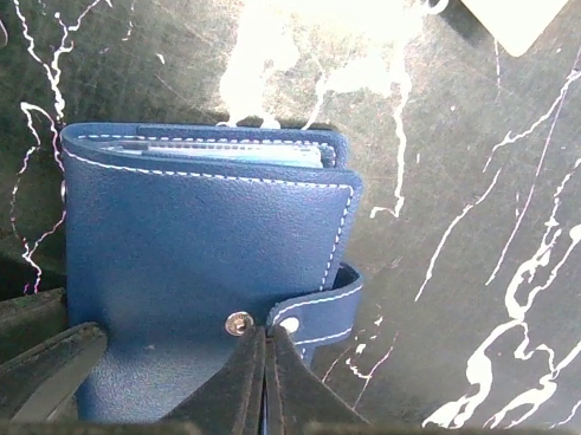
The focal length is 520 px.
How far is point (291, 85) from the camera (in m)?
0.136
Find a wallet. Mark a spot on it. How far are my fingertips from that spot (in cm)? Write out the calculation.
Where the fingertips would meet: pixel (265, 337), depth ≈ 14.9 cm
Wallet: pixel (210, 207), depth ≈ 12.8 cm
Ahead = object depth - fingertip depth = 12.8 - 14.9 = -2.1 cm
Right of the fingertips ≈ -1.3 cm
Down from the fingertips ≈ -3.5 cm
Straight-line distance = √(ahead² + right² + down²) = √((-2.1)² + (-1.3)² + (-3.5)²) = 4.3 cm
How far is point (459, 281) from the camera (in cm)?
19.2
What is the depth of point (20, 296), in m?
0.149
